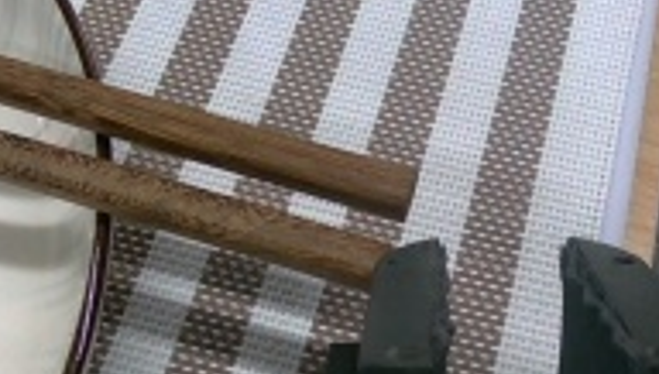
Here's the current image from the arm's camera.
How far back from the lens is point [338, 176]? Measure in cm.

9.0 cm.

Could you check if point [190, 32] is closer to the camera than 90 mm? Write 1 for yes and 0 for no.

0

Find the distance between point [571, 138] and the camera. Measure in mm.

149 mm.

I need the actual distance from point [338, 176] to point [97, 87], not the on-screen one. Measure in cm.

3.7 cm.

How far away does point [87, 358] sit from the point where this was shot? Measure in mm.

105 mm.

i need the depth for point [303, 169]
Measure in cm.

9.1 cm.

